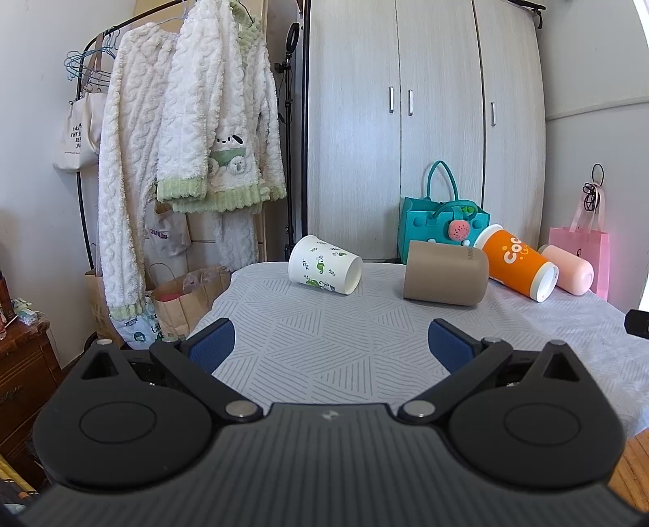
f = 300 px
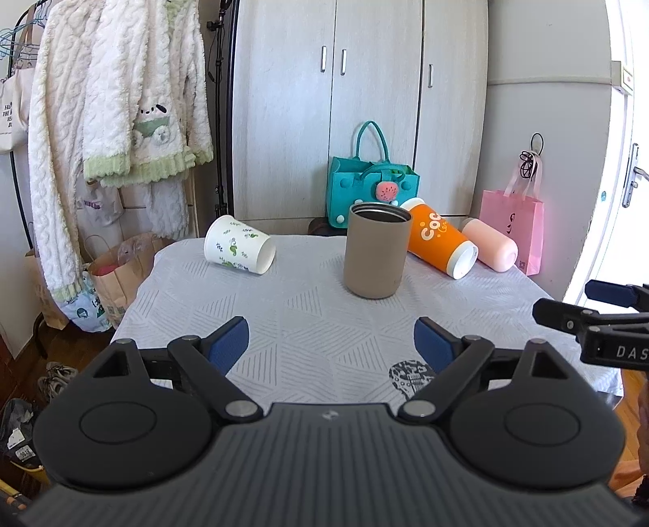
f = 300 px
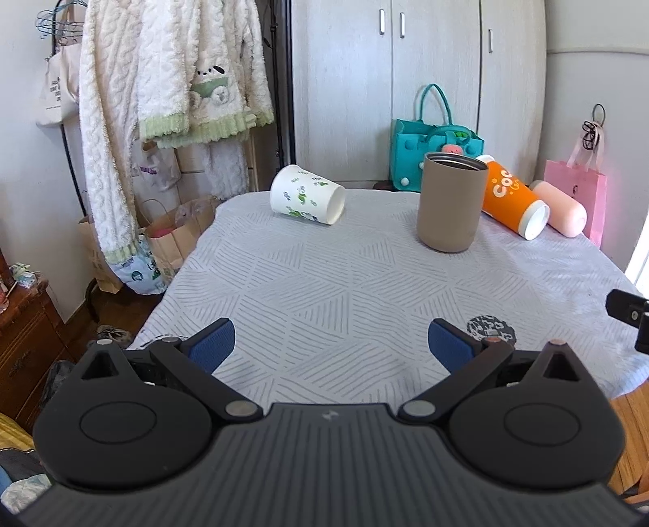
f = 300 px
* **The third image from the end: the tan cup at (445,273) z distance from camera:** 33.9 cm
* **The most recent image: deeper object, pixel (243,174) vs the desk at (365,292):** pixel (243,174)
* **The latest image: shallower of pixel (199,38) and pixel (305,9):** pixel (199,38)
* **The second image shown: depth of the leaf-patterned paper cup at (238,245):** 37.6 cm
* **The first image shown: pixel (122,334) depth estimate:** 92.6 cm
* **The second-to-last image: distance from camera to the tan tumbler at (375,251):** 33.4 cm
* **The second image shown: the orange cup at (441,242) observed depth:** 41.9 cm
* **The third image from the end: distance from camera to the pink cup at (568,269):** 37.1 cm
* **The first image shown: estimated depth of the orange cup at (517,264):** 37.5 cm
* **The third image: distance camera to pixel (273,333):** 23.2 cm
